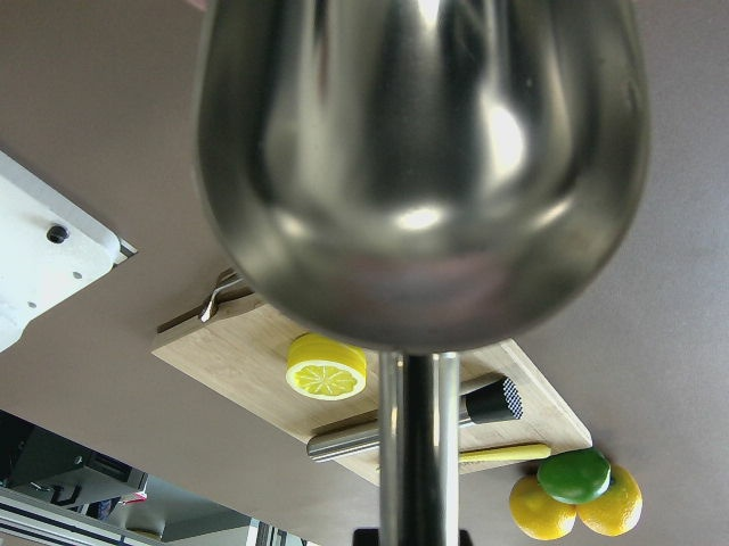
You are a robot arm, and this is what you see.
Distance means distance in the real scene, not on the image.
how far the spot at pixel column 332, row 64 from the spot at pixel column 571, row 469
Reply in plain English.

50 centimeters

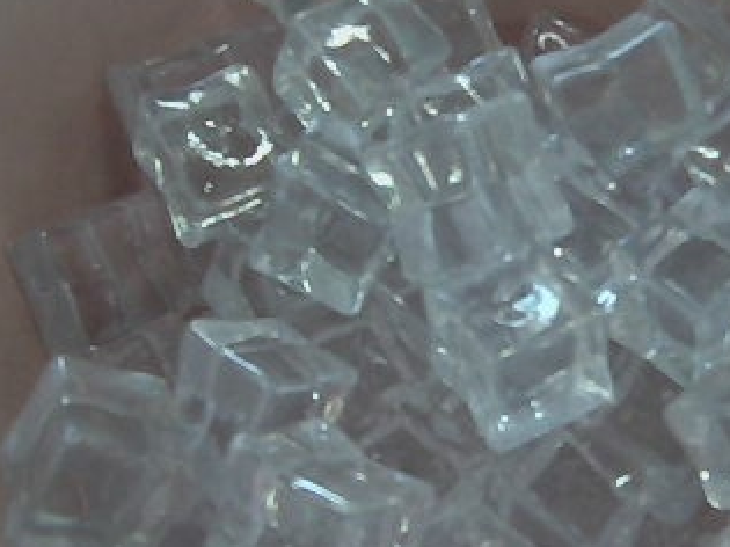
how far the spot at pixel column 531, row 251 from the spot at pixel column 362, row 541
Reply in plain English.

5 centimeters

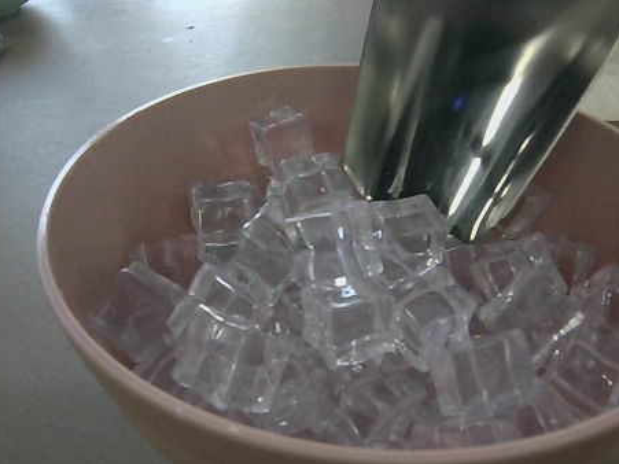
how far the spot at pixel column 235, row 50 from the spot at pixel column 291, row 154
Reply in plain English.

31 centimeters

